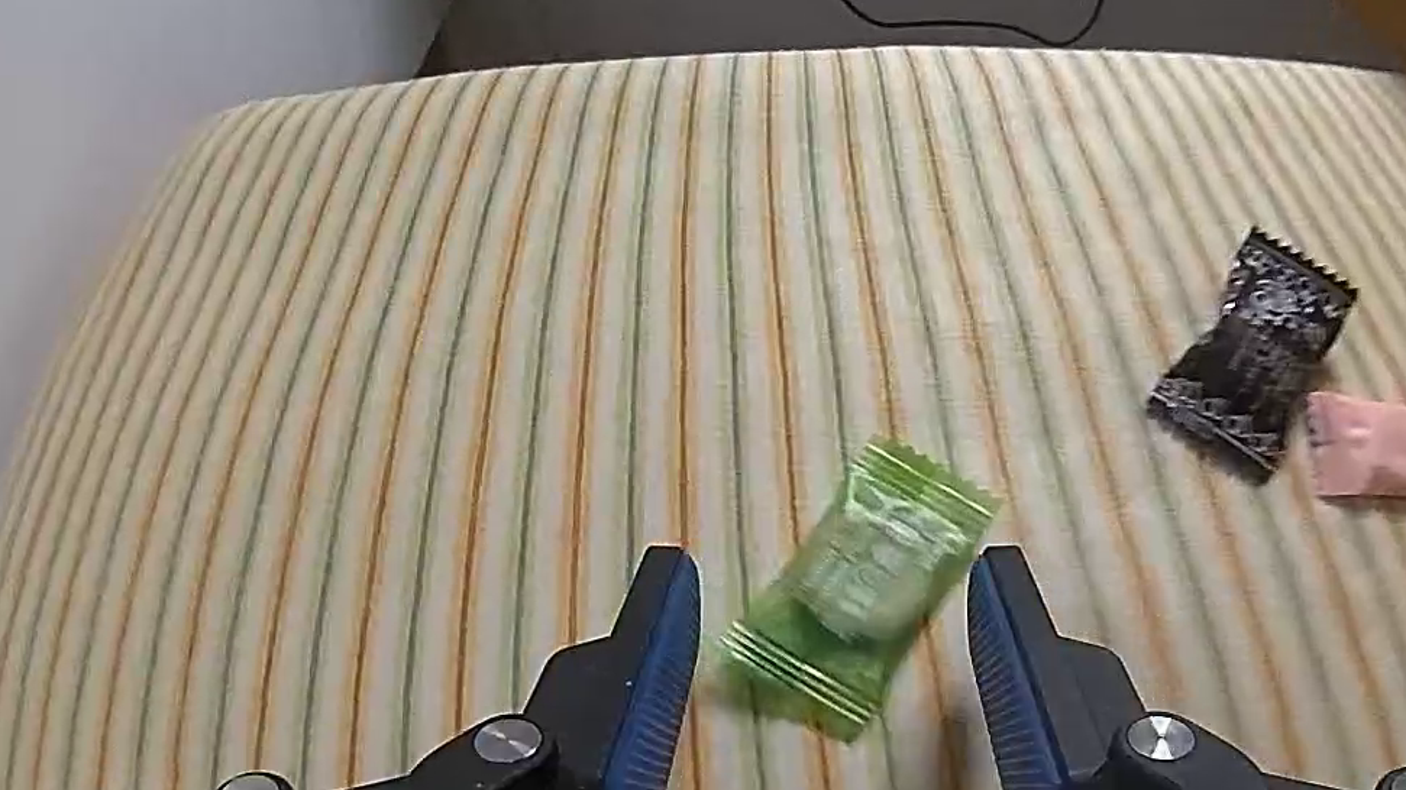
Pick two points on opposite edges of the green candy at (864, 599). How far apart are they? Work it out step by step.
True size ≈ 2.4 cm
Edge pixels: (791, 555), (920, 633)
Size in the image = √((920 − 791)² + (633 − 555)²) = 151 px
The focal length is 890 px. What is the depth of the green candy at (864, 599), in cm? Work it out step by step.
Depth = focal length × true size ÷ size in the image = 890 × 2.4 ÷ 151 = 14.1 cm
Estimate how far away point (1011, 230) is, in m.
0.189
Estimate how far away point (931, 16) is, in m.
0.541
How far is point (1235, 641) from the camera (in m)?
0.131
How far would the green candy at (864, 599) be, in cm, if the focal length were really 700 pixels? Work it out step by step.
Depth = focal length × true size ÷ size in the image = 700 × 2.4 ÷ 151 = 11.1 cm
